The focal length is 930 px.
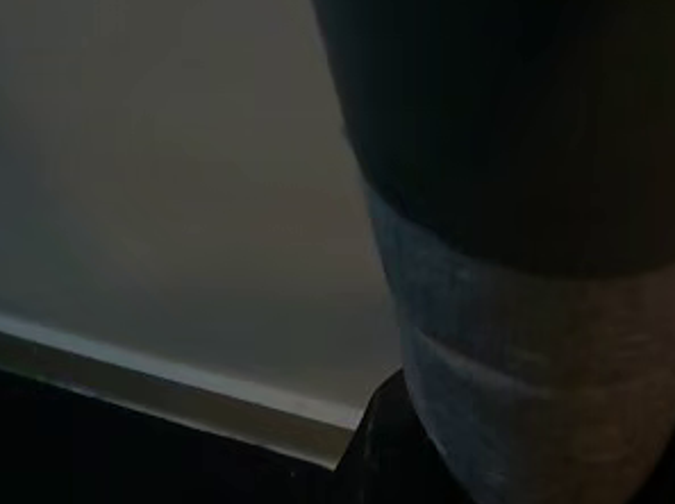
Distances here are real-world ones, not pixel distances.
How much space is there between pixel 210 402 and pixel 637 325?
67.0cm

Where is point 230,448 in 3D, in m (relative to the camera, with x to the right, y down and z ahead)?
(-0.081, 0.152, 0.724)

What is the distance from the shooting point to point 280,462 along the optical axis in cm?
70.9

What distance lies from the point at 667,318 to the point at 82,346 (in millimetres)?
709

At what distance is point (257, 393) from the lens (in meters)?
0.677

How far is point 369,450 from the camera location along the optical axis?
0.245 feet

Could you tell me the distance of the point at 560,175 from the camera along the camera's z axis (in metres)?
0.057

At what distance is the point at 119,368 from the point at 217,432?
9.1cm

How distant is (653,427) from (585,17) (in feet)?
0.101

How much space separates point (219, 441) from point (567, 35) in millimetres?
704

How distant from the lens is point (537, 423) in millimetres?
62

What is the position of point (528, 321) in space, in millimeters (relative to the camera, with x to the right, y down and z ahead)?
(12, 4, 57)

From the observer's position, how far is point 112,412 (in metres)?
0.761

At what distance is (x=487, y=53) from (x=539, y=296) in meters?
0.015

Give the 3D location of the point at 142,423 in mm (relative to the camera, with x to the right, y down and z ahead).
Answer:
(-152, 135, 749)

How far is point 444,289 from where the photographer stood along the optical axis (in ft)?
0.191

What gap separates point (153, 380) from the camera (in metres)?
0.728

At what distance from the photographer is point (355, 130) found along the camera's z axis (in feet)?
0.204
